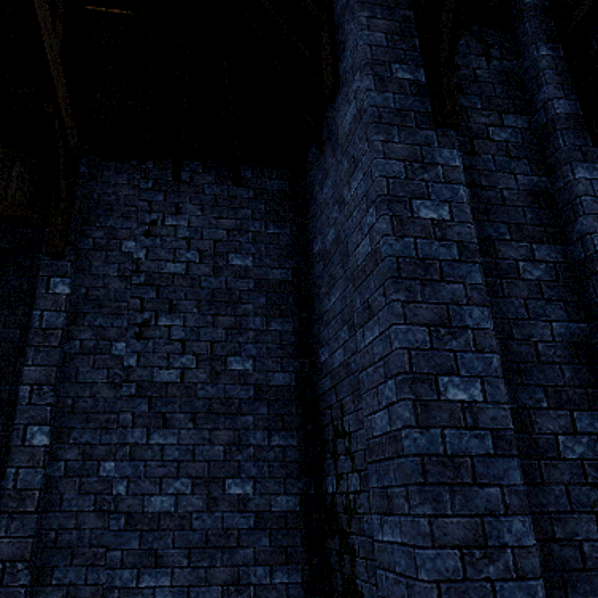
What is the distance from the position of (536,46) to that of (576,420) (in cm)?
377

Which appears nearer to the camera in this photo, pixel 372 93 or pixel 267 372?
pixel 372 93

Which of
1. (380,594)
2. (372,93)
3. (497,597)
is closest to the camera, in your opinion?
(497,597)

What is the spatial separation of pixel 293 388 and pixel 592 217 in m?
3.91

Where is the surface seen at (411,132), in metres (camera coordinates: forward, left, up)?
(4.60, -0.97, 1.47)

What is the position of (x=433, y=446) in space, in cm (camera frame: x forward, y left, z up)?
(357, -90, -100)

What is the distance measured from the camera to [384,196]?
4267 mm

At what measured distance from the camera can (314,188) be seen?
24.2 feet

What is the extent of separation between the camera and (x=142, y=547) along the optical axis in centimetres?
572

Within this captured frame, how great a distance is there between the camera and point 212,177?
25.6ft

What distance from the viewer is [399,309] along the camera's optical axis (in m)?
3.91

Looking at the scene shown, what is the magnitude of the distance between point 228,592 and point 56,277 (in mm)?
4454

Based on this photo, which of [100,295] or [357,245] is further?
[100,295]

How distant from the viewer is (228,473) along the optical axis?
6266mm

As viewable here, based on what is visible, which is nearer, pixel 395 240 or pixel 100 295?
pixel 395 240

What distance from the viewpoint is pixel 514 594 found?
334 cm

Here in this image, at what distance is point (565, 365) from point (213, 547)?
4.25 metres

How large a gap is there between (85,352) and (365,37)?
486 centimetres

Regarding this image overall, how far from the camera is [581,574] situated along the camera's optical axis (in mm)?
3802

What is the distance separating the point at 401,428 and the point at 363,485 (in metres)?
1.64

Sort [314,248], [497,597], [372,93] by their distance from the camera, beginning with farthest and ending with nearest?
[314,248] → [372,93] → [497,597]

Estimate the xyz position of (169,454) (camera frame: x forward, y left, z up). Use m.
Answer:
(6.17, 1.62, -1.92)

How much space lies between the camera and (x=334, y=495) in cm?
580
